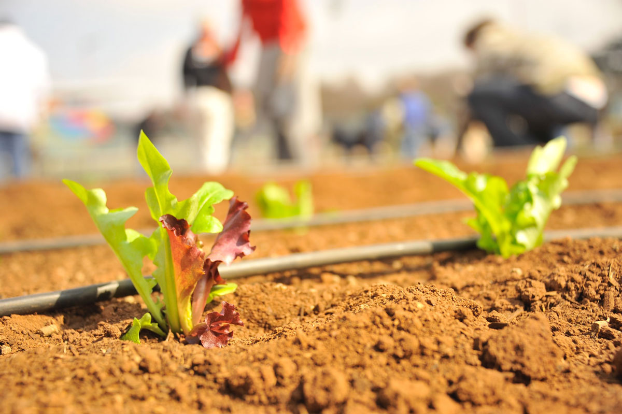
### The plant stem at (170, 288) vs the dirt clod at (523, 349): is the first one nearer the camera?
No.

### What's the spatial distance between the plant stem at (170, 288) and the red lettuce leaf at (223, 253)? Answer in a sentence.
That's roughly 3.6cm.

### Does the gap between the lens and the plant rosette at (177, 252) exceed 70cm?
No.

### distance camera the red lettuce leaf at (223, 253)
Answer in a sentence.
The red lettuce leaf at (223, 253) sits about 38.3cm away.

